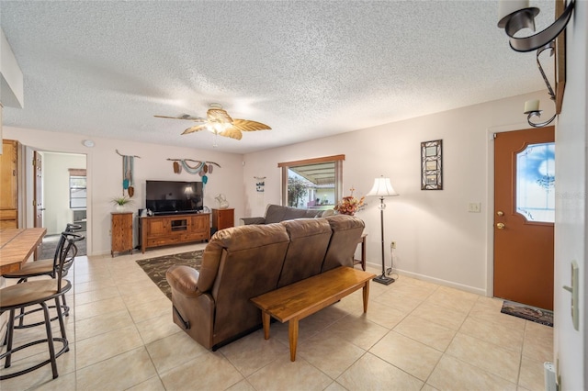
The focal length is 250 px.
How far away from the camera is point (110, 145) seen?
17.0 feet

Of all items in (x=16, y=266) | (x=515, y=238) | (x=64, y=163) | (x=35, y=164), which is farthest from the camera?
(x=64, y=163)

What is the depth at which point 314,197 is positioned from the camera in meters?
5.46

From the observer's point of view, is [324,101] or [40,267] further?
[324,101]

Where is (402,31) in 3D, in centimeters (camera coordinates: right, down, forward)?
(79, -119, 178)

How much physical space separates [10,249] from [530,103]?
3703mm

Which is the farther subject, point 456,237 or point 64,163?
point 64,163

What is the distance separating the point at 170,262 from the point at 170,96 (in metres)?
2.98

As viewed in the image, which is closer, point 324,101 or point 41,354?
point 41,354

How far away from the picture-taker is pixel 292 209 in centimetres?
510

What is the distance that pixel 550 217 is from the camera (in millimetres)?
2662

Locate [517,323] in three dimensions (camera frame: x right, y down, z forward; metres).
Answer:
(2.22, 1.27, 2.44)

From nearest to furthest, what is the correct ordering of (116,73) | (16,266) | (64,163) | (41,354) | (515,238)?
(16,266), (41,354), (116,73), (515,238), (64,163)

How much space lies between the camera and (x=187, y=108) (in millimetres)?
3277

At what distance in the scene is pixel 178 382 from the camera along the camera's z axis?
1687 mm

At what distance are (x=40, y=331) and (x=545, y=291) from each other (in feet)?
16.8

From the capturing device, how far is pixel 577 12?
1.77 ft

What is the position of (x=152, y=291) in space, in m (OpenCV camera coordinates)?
(-1.86, 1.25, 3.21)

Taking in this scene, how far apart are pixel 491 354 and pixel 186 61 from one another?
355cm

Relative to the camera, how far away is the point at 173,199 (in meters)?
5.84

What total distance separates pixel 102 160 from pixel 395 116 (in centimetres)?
570

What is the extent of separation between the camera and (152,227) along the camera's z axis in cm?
527

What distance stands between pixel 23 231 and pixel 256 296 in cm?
267
